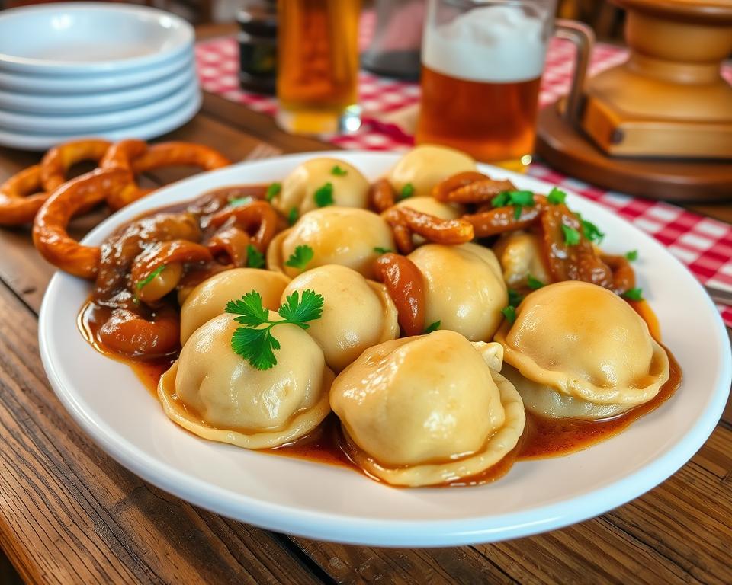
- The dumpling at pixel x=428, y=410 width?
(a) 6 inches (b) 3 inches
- (b)
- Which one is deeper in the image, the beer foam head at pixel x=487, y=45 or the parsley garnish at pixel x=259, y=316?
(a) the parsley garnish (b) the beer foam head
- (b)
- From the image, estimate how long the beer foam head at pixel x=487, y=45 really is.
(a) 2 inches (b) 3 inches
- (b)
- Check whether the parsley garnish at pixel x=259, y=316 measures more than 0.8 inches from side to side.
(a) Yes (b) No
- (a)
